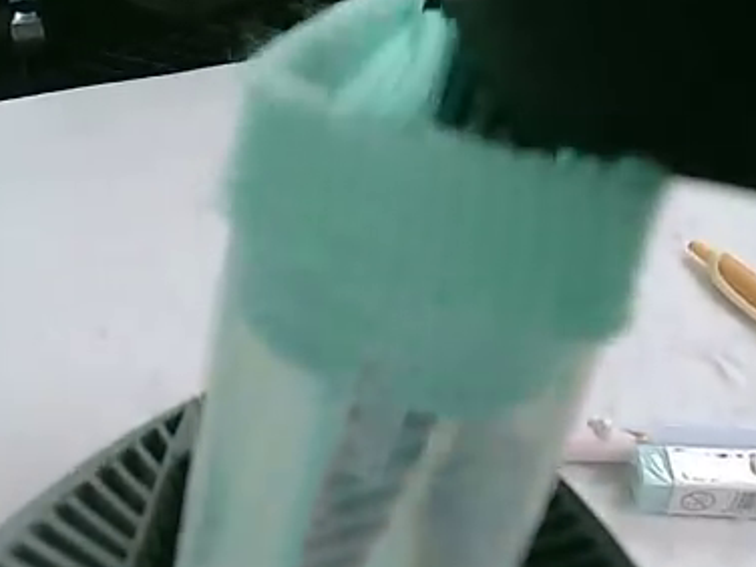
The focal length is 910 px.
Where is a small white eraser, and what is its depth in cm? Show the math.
Pixel: (720, 483)
Edges: (738, 518), (742, 449)
Apparent span = √((742 - 738)² + (518 - 449)²) = 69 px
Real span ≈ 2.1 cm
Depth = focal length × real span / apparent span = 910 × 2.1 / 69 = 27.7 cm
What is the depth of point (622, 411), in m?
0.297
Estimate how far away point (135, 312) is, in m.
0.336
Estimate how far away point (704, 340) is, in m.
0.314
